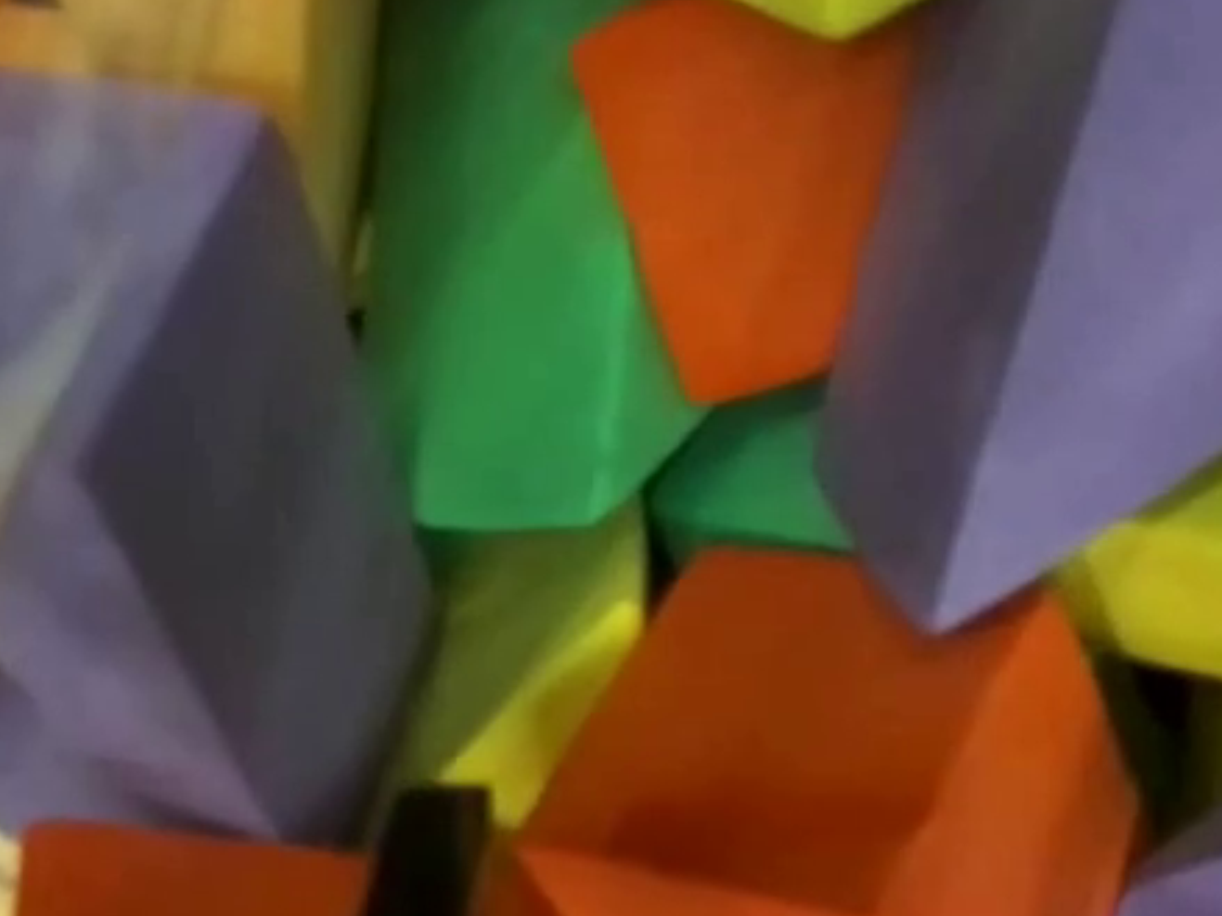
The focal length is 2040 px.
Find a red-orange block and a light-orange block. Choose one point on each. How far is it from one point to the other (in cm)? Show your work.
Red-orange block: at (747, 112), depth: about 17.3 cm
Light-orange block: at (833, 822), depth: about 15.9 cm
Difference in the image plane: about 5.9 cm
Depth difference = 17.3 - 15.9 = 1.4 cm
Distance = sqrt(difference in the image plane^2 + depth difference^2) = sqrt(5.9^2 + 1.4^2) = 6.1 cm
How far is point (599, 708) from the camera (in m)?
0.173
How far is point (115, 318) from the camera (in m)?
0.138
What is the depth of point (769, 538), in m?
0.185
